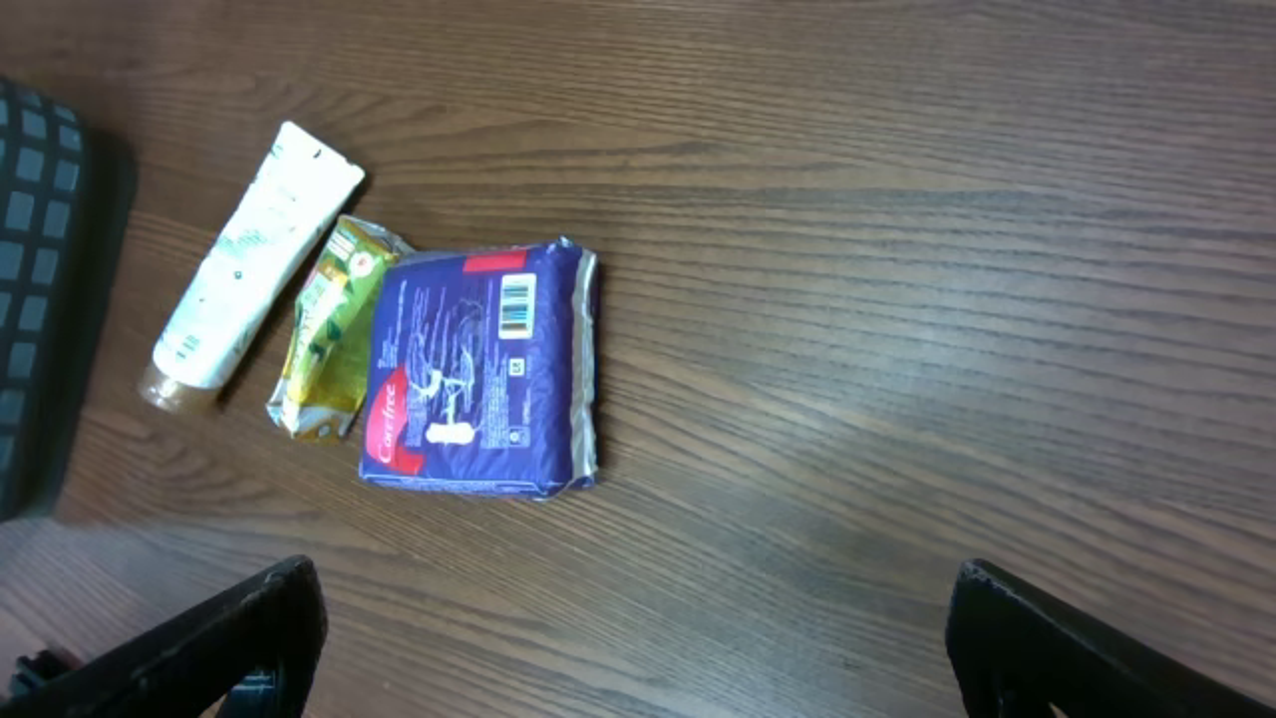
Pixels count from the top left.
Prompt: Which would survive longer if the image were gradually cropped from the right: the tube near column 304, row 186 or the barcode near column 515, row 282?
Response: the tube

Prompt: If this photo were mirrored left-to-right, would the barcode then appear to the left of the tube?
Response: yes

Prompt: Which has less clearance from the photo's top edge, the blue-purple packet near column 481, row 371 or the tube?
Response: the tube

